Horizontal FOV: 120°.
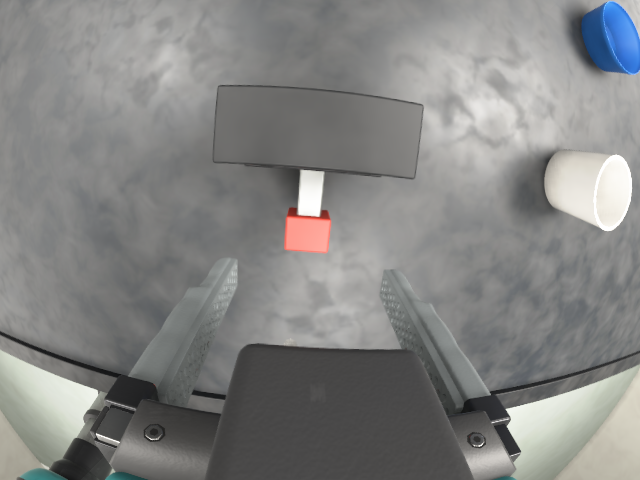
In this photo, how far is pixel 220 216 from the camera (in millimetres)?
311

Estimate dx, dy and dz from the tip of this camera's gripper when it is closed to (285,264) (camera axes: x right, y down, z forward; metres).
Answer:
(-0.032, 0.006, 0.164)

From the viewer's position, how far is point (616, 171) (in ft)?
0.770

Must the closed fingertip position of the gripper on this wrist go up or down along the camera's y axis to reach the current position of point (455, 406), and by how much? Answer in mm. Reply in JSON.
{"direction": "down", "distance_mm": 27}

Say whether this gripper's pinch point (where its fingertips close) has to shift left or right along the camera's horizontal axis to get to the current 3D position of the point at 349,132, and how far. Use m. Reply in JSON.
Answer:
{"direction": "right", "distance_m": 0.023}

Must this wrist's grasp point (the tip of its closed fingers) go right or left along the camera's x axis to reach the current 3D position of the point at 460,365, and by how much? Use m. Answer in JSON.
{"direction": "right", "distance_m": 0.053}

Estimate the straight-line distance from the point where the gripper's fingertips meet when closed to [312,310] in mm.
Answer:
194

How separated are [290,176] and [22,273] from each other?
18.32 inches

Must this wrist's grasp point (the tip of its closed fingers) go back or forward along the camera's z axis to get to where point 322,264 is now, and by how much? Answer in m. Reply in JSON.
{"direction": "forward", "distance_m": 0.166}

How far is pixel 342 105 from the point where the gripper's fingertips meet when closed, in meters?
0.104

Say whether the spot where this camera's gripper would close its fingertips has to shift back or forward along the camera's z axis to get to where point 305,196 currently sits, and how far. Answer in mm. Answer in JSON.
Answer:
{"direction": "forward", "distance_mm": 76}

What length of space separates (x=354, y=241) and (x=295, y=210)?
9.1 centimetres

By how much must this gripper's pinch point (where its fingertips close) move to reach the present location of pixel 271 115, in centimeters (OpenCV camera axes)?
(-2.4, -9.6, 0.4)

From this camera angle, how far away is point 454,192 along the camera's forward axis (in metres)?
0.312

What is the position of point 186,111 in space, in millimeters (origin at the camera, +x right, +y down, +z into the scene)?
(-137, -132, 274)

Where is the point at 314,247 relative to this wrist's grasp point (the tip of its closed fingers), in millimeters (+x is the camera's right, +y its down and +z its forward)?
(1, -15, 81)

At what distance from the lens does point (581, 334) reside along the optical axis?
0.403m

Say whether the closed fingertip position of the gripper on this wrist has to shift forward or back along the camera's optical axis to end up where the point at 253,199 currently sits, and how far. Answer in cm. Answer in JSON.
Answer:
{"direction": "forward", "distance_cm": 14.0}

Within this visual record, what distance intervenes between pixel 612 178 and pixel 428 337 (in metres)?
0.367

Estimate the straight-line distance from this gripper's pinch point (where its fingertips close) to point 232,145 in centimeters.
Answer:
9.3
